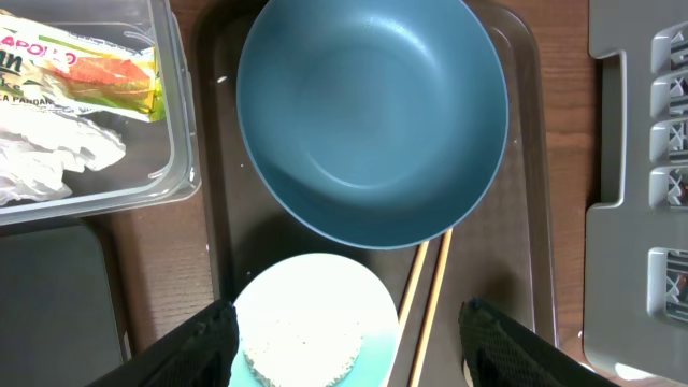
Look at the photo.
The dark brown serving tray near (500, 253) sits 27.5 cm from the gripper's fingertips.
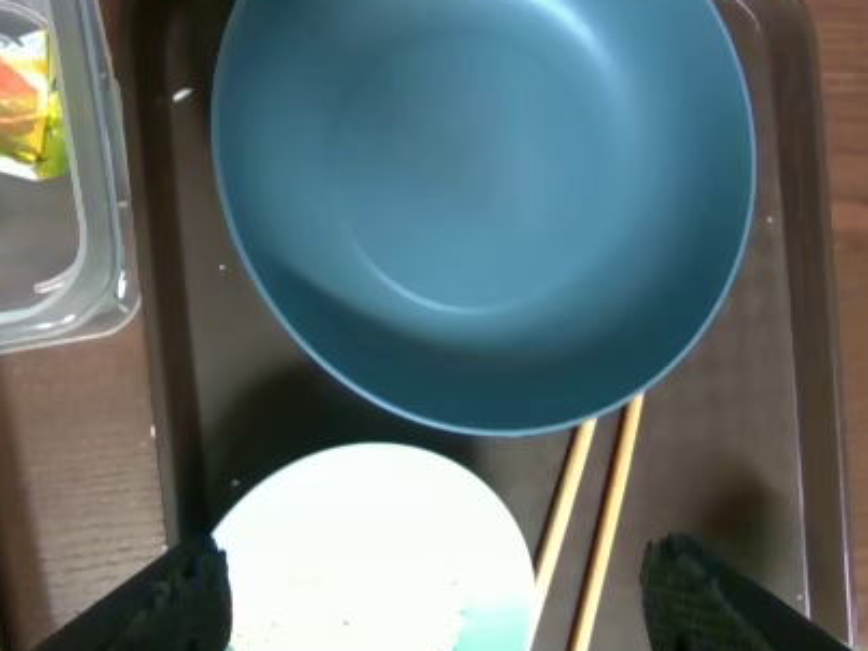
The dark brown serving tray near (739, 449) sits 27.6 cm from the gripper's fingertips.
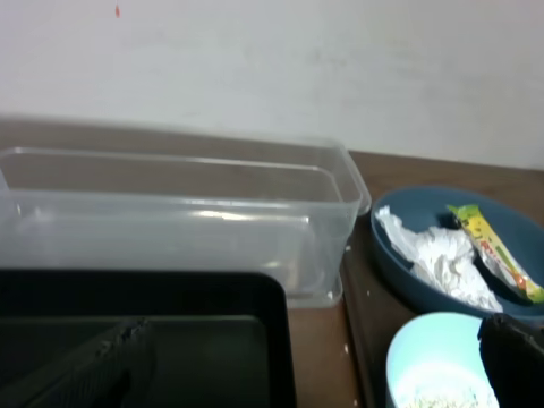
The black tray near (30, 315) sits 27.1 cm from the gripper's fingertips.
